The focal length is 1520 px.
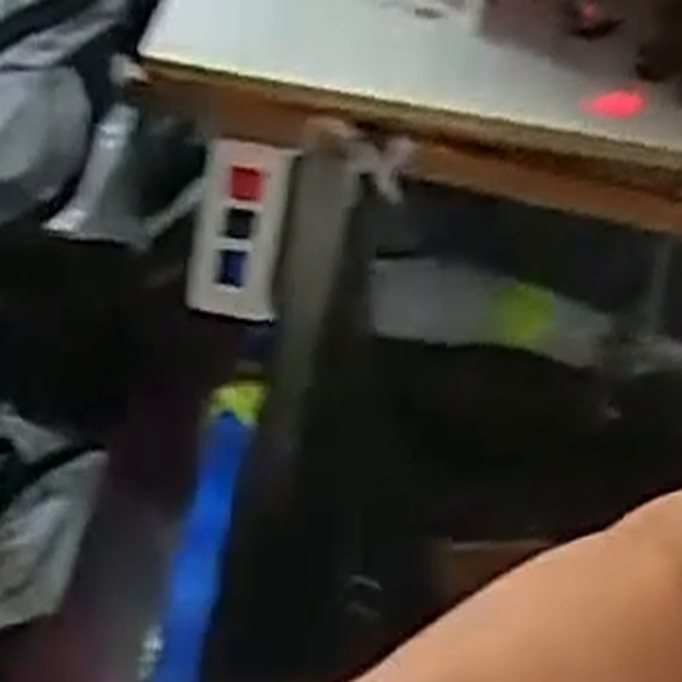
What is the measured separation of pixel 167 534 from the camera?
3.062ft

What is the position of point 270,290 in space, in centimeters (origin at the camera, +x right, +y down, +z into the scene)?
(-4.0, -2.9, 86.9)

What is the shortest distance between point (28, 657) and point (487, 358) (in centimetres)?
47.6

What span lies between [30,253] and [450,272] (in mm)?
371

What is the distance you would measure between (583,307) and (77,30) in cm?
70.3

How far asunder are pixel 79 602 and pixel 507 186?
1.160 ft

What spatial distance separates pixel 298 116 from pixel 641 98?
0.551 feet

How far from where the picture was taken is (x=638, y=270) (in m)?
1.138

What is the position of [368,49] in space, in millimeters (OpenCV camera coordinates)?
(13, -153, 816)

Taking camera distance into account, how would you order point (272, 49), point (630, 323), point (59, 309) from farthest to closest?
point (630, 323)
point (59, 309)
point (272, 49)

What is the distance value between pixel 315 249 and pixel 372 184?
6.8cm

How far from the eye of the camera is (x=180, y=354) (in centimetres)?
98.1

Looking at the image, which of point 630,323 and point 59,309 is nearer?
point 59,309

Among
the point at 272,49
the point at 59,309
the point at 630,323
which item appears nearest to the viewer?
the point at 272,49

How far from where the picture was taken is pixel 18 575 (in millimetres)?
762

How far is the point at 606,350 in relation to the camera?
1194 mm

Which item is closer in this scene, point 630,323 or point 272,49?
point 272,49

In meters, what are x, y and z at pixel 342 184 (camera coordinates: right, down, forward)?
(0.000, -0.084, 0.829)

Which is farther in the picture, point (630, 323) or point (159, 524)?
point (630, 323)

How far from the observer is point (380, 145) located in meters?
0.793

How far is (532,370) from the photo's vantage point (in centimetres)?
119.7

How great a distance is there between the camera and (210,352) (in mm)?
989

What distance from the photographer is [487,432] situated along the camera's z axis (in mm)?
1182
